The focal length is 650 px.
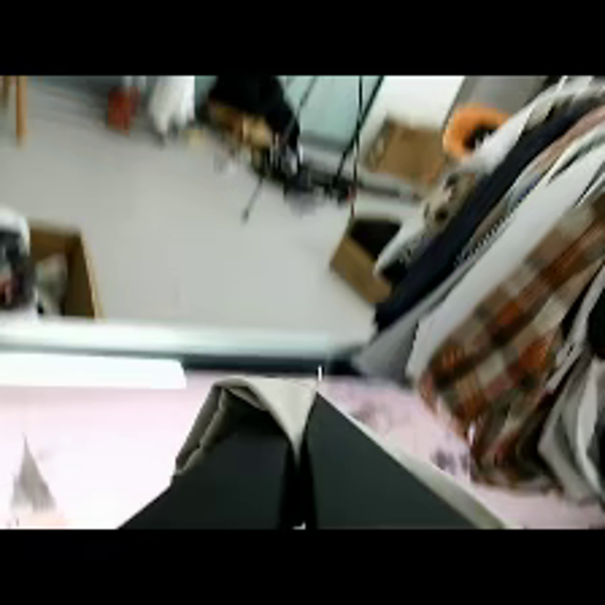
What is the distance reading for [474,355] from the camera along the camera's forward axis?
3.884 ft

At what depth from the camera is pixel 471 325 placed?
1.182 meters

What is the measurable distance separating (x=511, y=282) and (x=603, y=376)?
0.688ft

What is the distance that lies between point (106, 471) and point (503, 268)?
0.732 m

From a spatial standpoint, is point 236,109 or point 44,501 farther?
point 236,109

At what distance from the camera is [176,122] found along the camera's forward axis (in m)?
4.639

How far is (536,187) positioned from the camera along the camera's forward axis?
110.9 cm

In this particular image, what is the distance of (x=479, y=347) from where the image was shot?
117.4 centimetres

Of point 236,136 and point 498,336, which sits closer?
point 498,336

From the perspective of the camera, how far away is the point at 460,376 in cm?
121.4

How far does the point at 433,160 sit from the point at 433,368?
4541mm

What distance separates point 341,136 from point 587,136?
431.3cm

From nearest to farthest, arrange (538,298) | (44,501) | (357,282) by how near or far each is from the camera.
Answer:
(44,501) → (538,298) → (357,282)

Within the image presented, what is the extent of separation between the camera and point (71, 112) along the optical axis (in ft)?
15.176

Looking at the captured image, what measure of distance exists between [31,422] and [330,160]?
472.1 cm

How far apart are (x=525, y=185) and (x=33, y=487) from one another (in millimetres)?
924

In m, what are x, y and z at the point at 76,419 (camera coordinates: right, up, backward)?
(-0.285, -0.149, -0.902)

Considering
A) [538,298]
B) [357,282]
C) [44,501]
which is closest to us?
[44,501]

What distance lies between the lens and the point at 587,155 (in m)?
1.040

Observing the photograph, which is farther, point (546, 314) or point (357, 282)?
point (357, 282)

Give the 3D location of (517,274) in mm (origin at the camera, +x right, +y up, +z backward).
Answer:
(399, 66, -1101)

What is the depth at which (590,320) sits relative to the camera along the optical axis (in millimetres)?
1006

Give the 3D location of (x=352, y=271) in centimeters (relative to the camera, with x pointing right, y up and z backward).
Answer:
(44.8, 26.5, -413.5)
